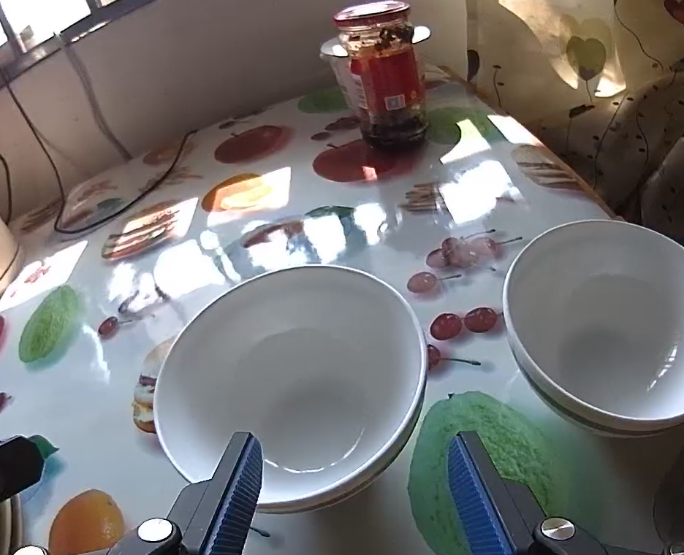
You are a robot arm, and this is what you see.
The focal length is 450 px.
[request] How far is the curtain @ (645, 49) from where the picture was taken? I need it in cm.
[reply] 37.8cm
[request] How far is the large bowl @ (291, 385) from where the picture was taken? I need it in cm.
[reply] 20.1cm
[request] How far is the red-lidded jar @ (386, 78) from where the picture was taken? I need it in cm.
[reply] 35.7cm
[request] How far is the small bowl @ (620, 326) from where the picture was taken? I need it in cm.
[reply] 19.5cm
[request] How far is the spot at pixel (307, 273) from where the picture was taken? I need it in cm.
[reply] 20.3cm
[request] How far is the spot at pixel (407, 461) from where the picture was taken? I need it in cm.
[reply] 20.0cm
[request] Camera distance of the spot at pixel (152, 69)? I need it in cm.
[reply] 54.4cm
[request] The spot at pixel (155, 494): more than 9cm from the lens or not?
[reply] yes
